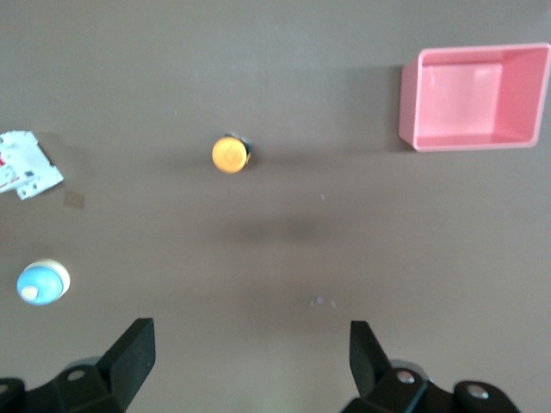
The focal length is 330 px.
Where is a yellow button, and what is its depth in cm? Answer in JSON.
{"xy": [230, 154], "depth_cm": 37.8}
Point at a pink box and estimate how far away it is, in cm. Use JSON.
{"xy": [475, 98], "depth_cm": 43.6}
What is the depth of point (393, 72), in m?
0.427
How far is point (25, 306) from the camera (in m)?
0.522
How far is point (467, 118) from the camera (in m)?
0.443
